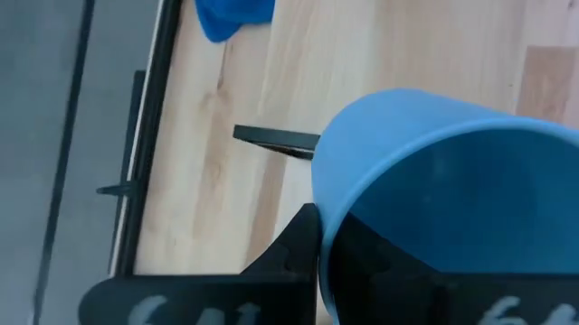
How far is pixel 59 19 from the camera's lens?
1.859 meters

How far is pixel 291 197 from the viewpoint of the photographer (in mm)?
404

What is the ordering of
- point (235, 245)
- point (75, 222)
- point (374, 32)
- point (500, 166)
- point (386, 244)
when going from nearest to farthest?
point (386, 244) → point (500, 166) → point (374, 32) → point (235, 245) → point (75, 222)

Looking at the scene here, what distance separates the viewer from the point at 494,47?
1.057 ft

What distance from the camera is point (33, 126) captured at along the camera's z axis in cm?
187.9

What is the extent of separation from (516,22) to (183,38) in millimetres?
460

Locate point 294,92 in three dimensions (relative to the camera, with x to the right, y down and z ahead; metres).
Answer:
(0.002, -0.064, 0.257)

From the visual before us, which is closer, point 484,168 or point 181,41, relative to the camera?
point 484,168

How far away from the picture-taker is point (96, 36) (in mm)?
1758

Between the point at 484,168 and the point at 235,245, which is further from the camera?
the point at 235,245

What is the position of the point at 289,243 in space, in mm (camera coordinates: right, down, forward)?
(-1, 19, 72)

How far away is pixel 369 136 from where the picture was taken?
0.094 meters

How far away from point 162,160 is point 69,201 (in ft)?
5.723

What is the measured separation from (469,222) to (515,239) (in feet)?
0.061

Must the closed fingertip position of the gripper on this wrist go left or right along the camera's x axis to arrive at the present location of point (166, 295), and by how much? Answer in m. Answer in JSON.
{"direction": "left", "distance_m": 0.025}

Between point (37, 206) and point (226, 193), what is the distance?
207.7cm

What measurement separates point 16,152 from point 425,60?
2.551m

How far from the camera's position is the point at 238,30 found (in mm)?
445

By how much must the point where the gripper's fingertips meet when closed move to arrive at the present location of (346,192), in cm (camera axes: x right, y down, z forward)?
(0.4, -1.2, -3.0)

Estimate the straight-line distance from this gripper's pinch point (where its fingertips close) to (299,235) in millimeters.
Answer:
34

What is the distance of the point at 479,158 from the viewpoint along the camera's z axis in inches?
5.14

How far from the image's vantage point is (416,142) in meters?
0.073

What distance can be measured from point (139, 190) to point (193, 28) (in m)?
0.274

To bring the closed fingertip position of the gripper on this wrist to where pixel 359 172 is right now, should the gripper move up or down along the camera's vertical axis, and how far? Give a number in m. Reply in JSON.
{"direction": "up", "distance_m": 0.017}

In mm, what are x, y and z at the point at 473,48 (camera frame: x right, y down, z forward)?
(158, -103, 253)

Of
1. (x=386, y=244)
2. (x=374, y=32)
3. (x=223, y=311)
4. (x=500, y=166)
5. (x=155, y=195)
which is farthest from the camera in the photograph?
(x=155, y=195)
